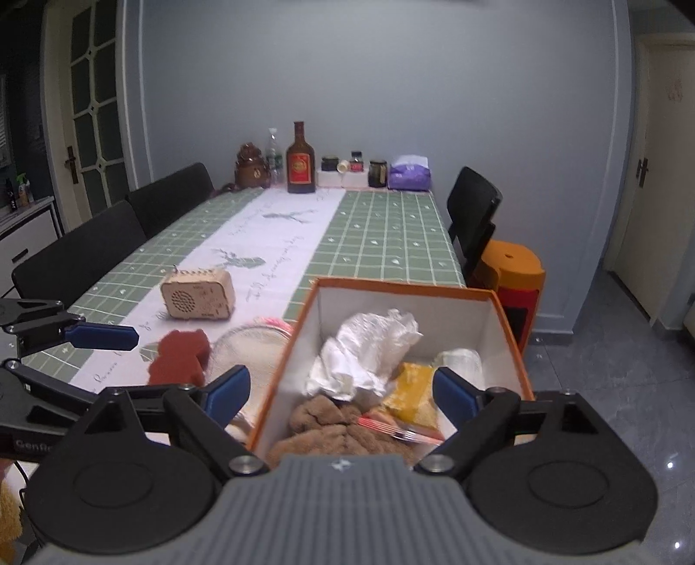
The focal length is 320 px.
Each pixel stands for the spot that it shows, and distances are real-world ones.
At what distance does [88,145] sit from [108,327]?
6.330 ft

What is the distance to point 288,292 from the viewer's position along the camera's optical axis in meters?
0.555

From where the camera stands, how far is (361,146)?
111.2cm

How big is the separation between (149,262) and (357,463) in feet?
2.505

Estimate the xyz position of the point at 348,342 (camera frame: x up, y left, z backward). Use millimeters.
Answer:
(-57, -7, -370)

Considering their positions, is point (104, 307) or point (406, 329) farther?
point (104, 307)

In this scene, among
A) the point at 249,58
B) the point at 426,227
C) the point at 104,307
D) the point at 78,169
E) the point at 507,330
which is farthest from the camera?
the point at 78,169

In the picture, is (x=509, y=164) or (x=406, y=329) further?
(x=509, y=164)

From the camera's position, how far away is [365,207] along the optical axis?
933 mm

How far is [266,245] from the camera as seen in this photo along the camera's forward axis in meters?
0.717

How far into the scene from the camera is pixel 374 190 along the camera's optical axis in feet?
3.559

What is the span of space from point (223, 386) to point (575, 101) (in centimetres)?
142.7

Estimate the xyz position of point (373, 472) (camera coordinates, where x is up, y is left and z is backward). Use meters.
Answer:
(-0.033, -0.006, -0.054)

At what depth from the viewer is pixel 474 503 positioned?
1.69 inches

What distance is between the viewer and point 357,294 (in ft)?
1.245

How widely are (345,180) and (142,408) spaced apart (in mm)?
1115

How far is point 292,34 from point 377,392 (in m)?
1.208

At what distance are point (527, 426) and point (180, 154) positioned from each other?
4.888 feet

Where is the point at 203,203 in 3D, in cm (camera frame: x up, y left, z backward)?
(30.7, 48.0, -102.7)

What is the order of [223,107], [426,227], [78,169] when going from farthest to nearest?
[78,169] → [223,107] → [426,227]

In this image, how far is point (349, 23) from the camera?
2.811 feet

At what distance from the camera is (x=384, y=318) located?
14.26 inches
